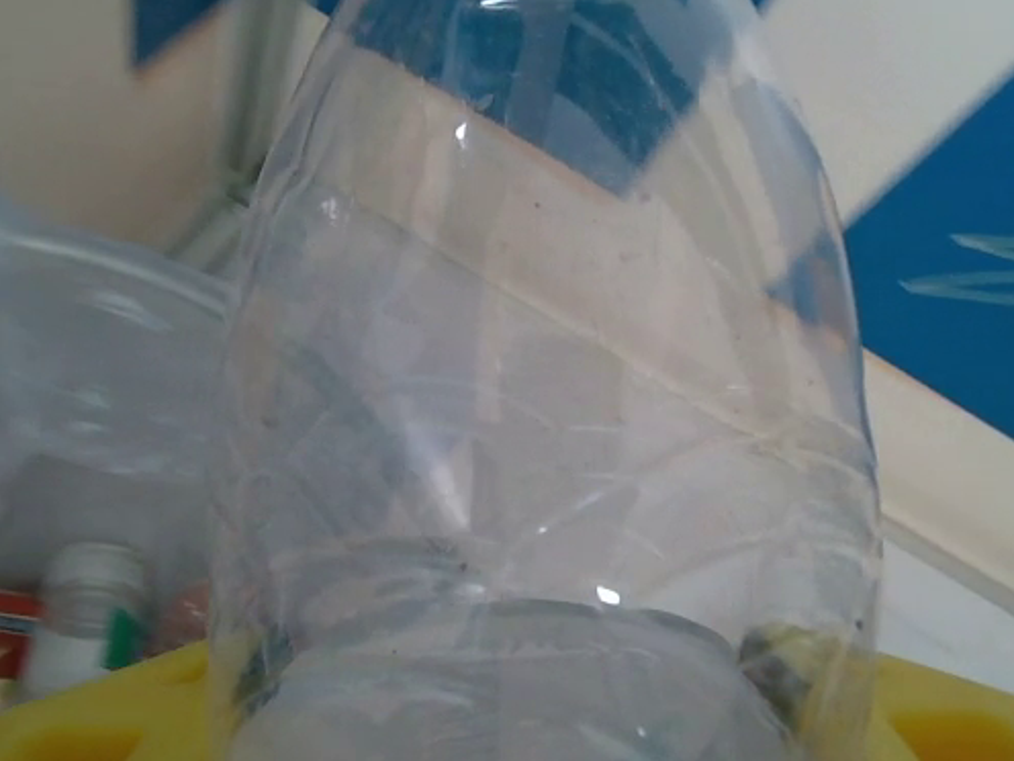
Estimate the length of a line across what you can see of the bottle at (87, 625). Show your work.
Actual size ≈ 4.0 cm
Edge pixels: (44, 615), (139, 637)
Size in pixels = √((139 − 44)² + (637 − 615)²) = 98 px
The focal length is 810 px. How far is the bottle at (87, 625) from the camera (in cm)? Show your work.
Distance from the camera = focal length × actual size ÷ size in pixels = 810 × 4.0 ÷ 98 = 33.1 cm
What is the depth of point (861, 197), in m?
0.493
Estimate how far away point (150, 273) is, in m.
0.225
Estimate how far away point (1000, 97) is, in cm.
42.3
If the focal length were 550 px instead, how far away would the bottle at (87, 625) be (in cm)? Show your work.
Distance from the camera = focal length × actual size ÷ size in pixels = 550 × 4.0 ÷ 98 = 22.4 cm
